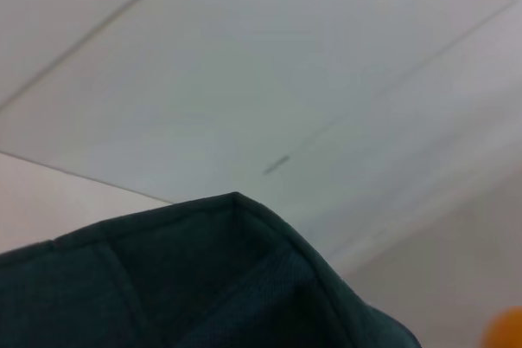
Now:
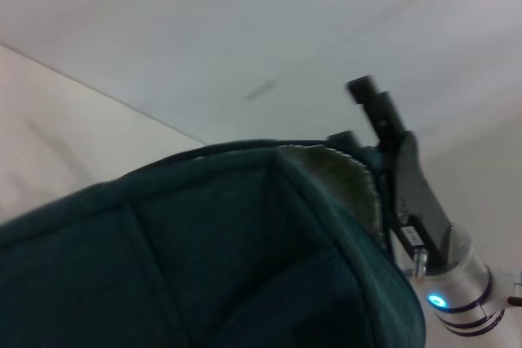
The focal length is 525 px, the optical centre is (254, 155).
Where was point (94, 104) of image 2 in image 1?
[106, 199]
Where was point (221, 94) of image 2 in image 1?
[234, 173]
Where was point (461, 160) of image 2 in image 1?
[489, 204]
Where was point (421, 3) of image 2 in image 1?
[428, 67]
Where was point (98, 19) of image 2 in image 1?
[105, 122]
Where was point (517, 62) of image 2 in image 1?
out of view
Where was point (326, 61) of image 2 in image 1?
[337, 130]
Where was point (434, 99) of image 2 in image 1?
[453, 151]
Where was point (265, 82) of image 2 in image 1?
[278, 156]
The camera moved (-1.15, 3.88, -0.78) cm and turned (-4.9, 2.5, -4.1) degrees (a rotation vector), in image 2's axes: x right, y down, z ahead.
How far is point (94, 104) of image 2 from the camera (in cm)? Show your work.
Match in image 1: (106, 199)
Lens distortion: small
Without the rotation = (106, 199) rotated by (4.9, -2.5, 4.1) degrees = (80, 143)
Parallax in y = 143 - 104 = 39 px
Pixels from centre = 143 - 155 = -12 px
Depth = (focal length · move down - pixels from centre · move ahead) / parallax = (525 · 3.88 - (-12) · (-0.78)) / 39 = (2037 - 9.36) / 39 = 2027.64 / 39 = 52.0 cm
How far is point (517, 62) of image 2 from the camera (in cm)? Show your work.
Match in image 1: out of view, so can't triangulate
Depth by eye ≈ 104.1 cm
